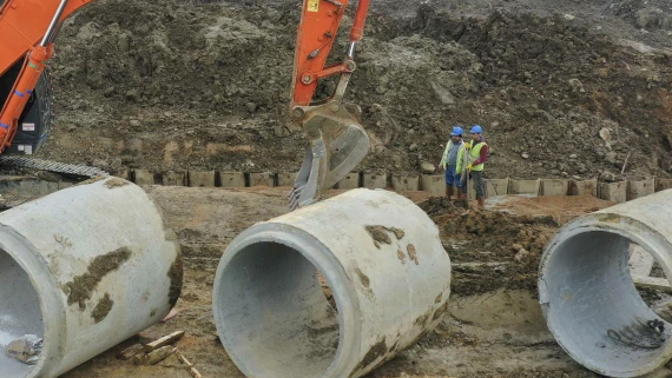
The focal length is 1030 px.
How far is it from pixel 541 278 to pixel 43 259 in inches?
166

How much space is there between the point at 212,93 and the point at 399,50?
3741 millimetres

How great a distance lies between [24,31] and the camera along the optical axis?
36.5 feet

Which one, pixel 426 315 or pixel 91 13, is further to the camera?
pixel 91 13

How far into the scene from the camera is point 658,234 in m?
8.09

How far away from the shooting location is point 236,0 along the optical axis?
2520cm

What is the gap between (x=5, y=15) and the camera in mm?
11040

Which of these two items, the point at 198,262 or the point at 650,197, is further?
the point at 198,262

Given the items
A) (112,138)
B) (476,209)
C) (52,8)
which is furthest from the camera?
(112,138)

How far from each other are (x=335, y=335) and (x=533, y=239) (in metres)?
3.39

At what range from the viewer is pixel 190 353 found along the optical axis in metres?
8.95

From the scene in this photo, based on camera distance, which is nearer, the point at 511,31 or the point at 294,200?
the point at 294,200

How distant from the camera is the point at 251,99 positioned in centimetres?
1740

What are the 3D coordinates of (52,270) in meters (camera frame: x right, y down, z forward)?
(-2.14, 0.62, 7.66)

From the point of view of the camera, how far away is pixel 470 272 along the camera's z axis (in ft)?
36.0

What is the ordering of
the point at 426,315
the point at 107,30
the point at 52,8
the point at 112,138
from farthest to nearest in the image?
1. the point at 107,30
2. the point at 112,138
3. the point at 52,8
4. the point at 426,315

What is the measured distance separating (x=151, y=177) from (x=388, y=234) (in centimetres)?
727

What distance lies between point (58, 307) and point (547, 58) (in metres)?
13.5

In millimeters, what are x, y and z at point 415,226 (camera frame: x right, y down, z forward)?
(636, 301, 8532)

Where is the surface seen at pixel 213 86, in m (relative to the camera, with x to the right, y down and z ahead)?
(-2.13, -1.79, 17.84)

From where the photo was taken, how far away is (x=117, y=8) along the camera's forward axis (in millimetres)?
19761

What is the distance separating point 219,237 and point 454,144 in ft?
10.8

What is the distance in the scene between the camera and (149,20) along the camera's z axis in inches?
767
